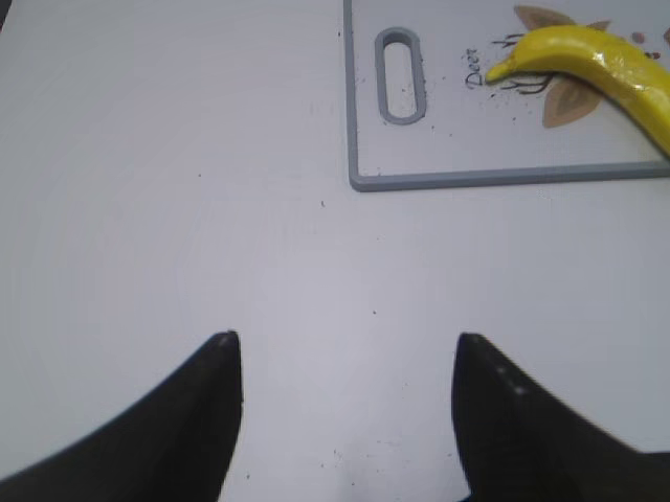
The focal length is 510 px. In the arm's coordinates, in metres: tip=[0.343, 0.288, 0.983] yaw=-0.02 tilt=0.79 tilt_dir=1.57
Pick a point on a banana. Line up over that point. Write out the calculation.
Banana: at (597, 56)
Going straight down, the gripper lands at: (347, 438)
Gap right in the image ~ 0.195 m
Gap up in the image ~ 0.283 m
Image right, in the arm's axes = (cos(yaw), sin(yaw)) = (cos(-0.02), sin(-0.02)) = (1.000, -0.020)
Image up, in the arm's axes = (-sin(yaw), cos(yaw)) = (0.020, 1.000)
Move = gap right * image right + gap up * image up = 0.195 * (1.000, -0.020) + 0.283 * (0.020, 1.000) = (0.201, 0.279) m
Goal = tip + move = (0.343, 0.288) + (0.201, 0.279) = (0.544, 0.567) m
Distance to move = sqrt(0.201**2 + 0.279**2) = 0.344 m
Lined up before moving (within 0.02 m)? 0.344 >= 0.02, so no
